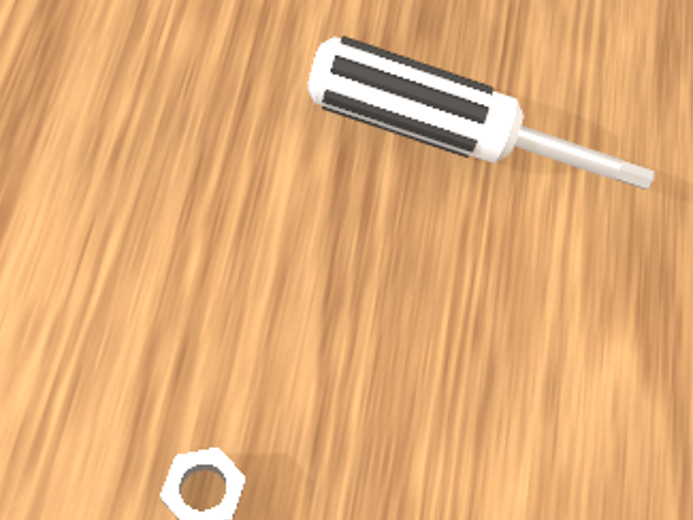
Question: what is distance of the nut at <184, 472> to the camera
Answer: 179 mm.

Question: what depth is the screwdriver at <442, 109> at
Answer: 218 mm.

Question: Say the depth of pixel <169, 495>.
Answer: 176 mm.

Question: is the camera less than 400 mm away from pixel <493, 111>
Return a boolean.
Answer: True

Question: Between pixel <318, 33> and pixel <111, 235>, what's closest to the camera?
Answer: Pixel <111, 235>.

